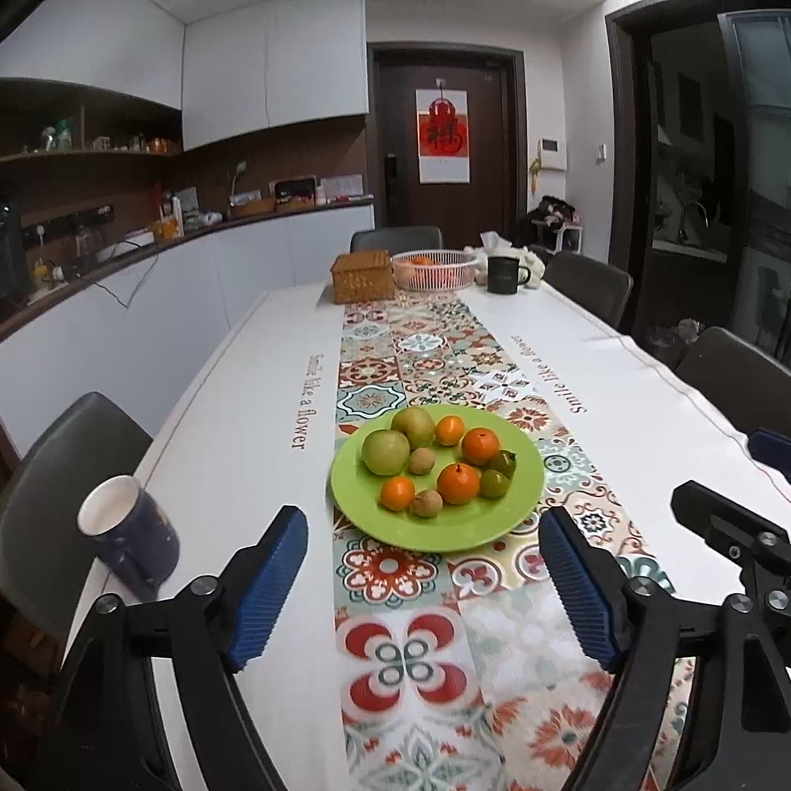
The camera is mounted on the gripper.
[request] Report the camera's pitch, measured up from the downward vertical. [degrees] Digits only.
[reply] 59
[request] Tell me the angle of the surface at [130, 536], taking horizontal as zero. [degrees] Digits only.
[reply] 83
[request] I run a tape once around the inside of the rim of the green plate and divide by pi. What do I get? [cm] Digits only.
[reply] 19.3
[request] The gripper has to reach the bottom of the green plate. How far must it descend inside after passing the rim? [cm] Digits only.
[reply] 1.6
